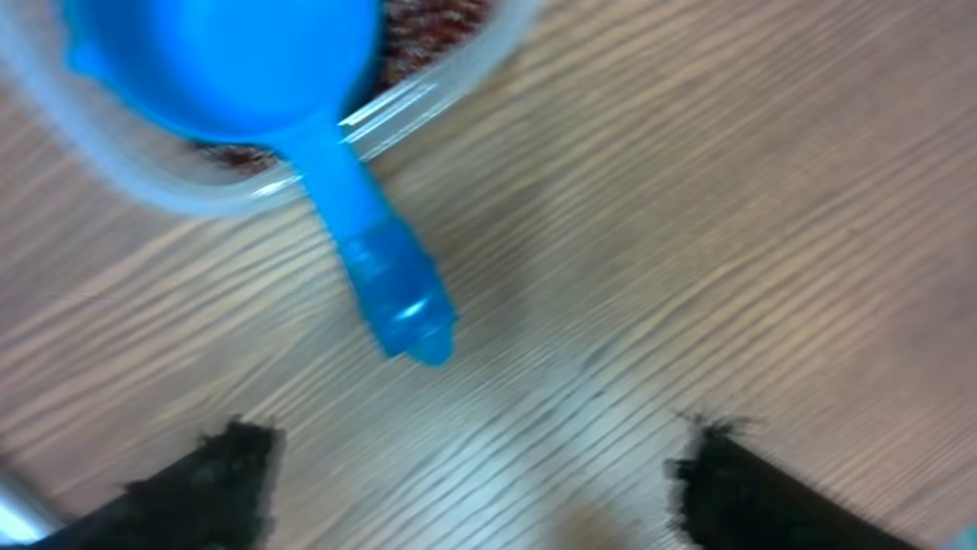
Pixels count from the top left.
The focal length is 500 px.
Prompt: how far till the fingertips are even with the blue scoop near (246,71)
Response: 5.2 inches

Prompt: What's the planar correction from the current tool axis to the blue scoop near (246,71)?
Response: left by 3.6 inches and up by 2.5 inches

